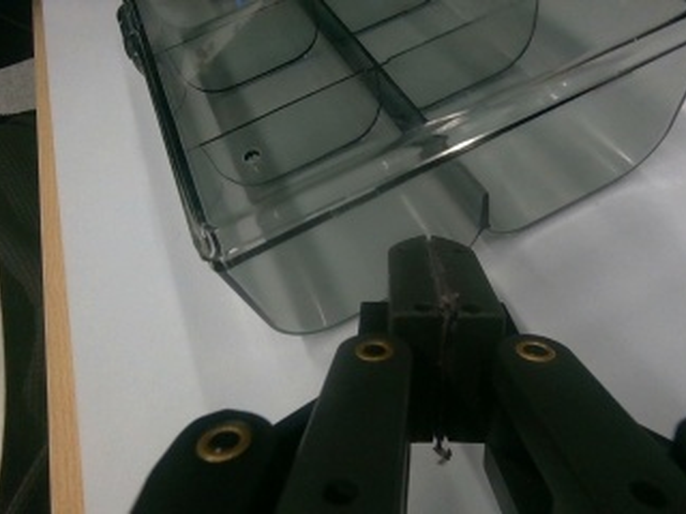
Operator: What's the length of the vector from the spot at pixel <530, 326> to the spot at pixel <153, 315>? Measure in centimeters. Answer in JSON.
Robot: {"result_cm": 11.1}
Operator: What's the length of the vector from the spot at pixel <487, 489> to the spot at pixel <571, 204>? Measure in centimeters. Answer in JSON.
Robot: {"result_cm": 8.2}
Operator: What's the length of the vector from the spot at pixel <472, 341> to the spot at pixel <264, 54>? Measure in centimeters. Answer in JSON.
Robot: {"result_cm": 17.0}
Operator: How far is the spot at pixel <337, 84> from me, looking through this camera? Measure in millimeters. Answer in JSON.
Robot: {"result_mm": 181}
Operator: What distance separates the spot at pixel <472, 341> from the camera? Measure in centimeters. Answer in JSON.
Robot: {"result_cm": 7.3}
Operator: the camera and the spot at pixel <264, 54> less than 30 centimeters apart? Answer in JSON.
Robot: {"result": true}
